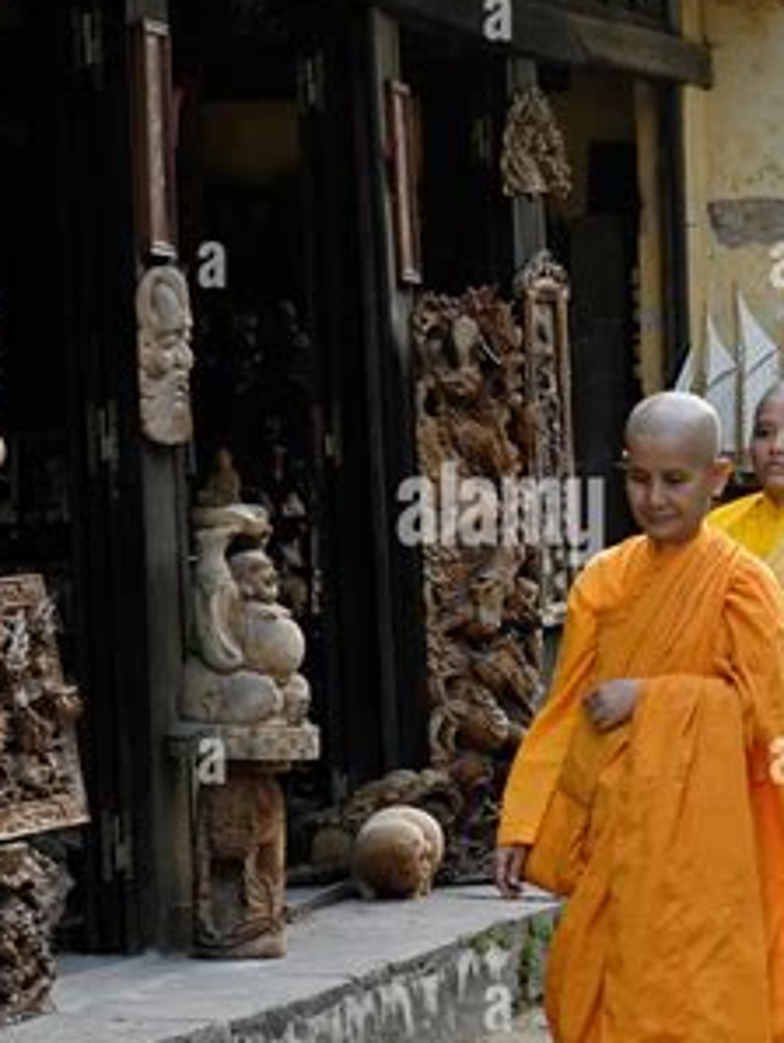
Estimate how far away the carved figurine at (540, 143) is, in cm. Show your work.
Opposite edges: (529, 84), (544, 201)
Physical size ~ 41.2 cm
Size in the image = sqrt((544 - 529)**2 + (201 - 84)**2) = 118 px
Focal length ~ 3570 px
Depth = focal length * physical size / size in the image = 3570 * 41.2 / 118 = 1246.5 cm
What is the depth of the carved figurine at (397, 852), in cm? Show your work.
Opposite edges: (398, 803), (397, 901)
Physical size ~ 28.8 cm
Size in the image = sqrt((398 - 397)**2 + (901 - 803)**2) = 98 px
Depth = focal length * physical size / size in the image = 3570 * 28.8 / 98 = 1049.1 cm
